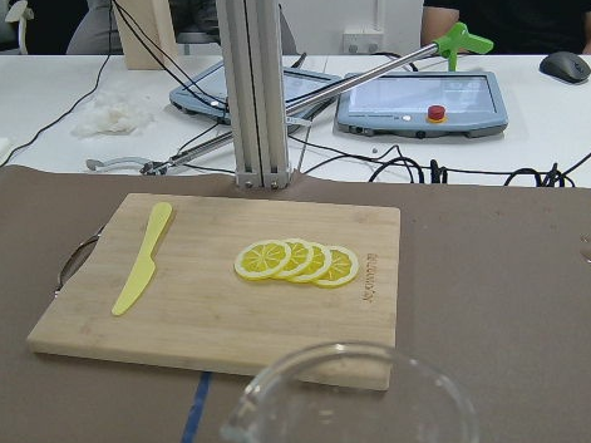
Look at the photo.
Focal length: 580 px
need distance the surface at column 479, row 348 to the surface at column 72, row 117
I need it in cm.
~95.1 cm
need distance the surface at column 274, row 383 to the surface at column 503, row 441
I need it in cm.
~18.8 cm
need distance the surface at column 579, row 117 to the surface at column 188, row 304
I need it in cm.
~83.8 cm
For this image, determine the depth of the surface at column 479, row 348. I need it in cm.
That's 51.6 cm.
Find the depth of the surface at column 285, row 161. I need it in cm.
Estimated at 69.7 cm.
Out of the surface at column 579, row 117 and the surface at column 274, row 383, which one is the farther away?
The surface at column 579, row 117 is the farther one.
